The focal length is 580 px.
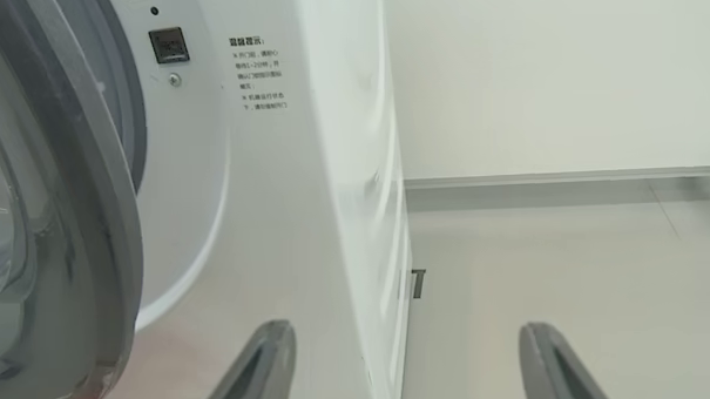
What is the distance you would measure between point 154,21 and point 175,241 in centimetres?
16.2

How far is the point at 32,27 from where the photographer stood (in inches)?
9.74

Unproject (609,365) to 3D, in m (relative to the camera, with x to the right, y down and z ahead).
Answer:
(0.320, 0.208, 0.694)

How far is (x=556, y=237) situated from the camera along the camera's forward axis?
0.973m

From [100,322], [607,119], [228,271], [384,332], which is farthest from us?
[607,119]

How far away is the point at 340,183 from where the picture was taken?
0.416 meters

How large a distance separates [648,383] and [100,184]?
2.136 ft

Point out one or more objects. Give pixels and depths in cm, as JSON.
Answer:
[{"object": "washing machine", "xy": [328, 159], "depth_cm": 39.5}, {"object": "white partition panel", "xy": [573, 18], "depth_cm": 90.1}]

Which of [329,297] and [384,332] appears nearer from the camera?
[329,297]

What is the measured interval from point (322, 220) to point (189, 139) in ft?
0.350

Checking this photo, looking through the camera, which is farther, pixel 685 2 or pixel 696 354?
pixel 685 2

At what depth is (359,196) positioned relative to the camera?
48.3cm

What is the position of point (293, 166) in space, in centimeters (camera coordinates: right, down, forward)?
(-4.1, -2.1, 39.7)

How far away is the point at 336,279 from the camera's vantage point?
1.438 feet

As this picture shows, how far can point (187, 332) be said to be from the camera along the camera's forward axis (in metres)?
0.479

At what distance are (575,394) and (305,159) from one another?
1.056 ft

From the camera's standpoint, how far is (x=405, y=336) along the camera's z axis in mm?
765

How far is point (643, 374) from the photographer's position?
674 mm
